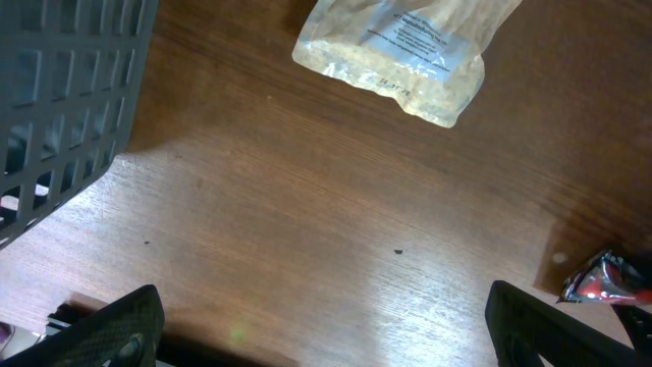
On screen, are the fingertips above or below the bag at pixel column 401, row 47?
below

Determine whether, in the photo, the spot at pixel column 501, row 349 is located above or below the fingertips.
below

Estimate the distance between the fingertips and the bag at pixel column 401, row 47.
0.200m

